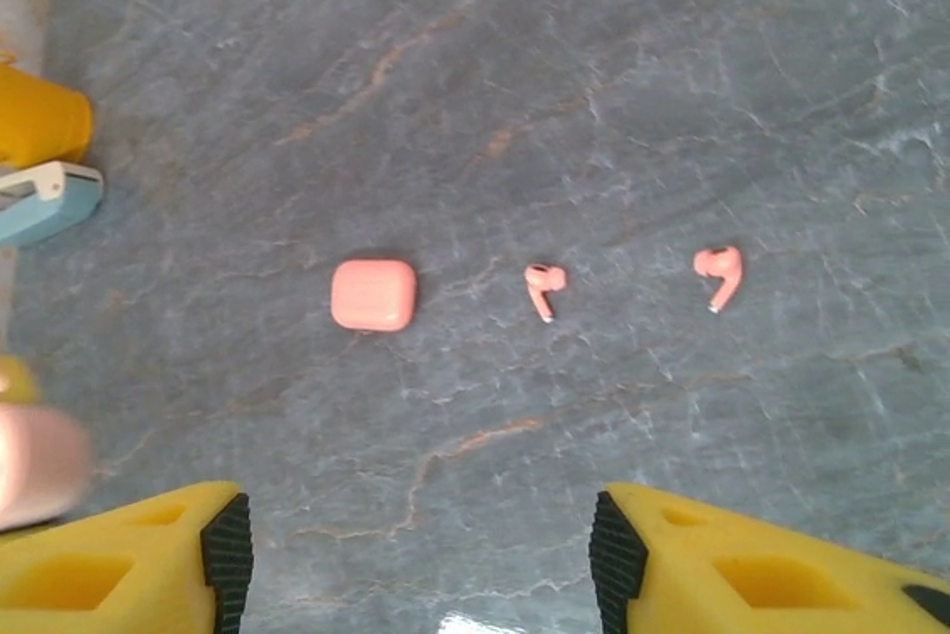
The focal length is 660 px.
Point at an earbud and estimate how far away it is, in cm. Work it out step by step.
Pixel: (543, 278)
Endpoints: (545, 266), (545, 322)
Size in pixels = 322 - 266 = 56 px
True size: about 3.1 cm
Distance = focal length * true size / size in pixels = 660 * 3.1 / 56 = 36.5 cm
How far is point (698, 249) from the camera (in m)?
0.337
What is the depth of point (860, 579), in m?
0.064
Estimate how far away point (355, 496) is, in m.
0.420
